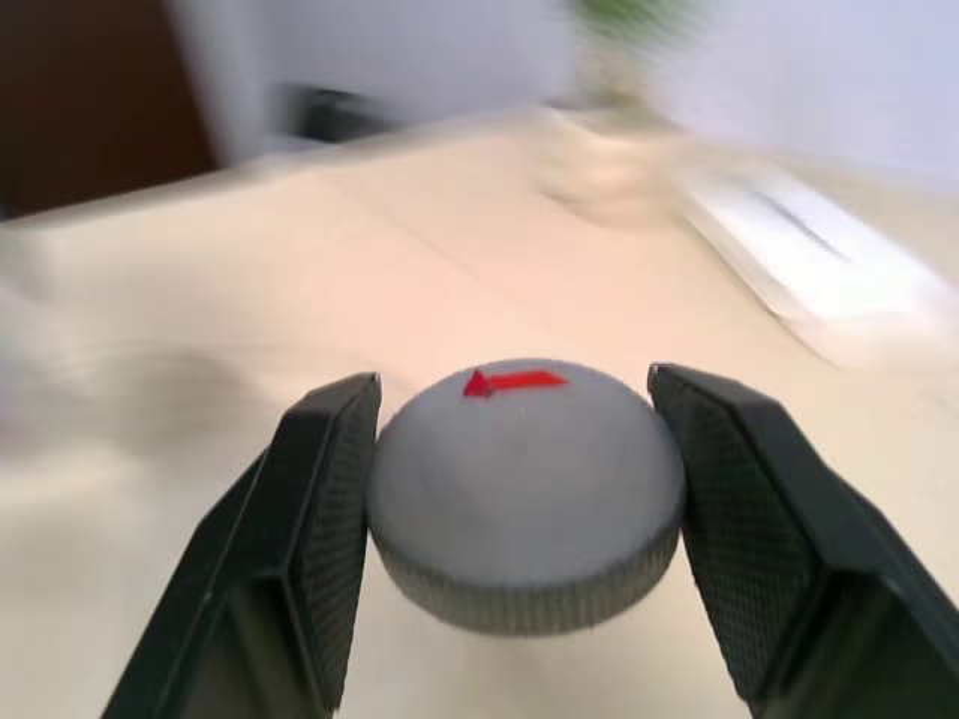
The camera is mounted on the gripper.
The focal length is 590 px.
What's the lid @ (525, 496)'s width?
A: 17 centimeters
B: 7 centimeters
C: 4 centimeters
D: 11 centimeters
C
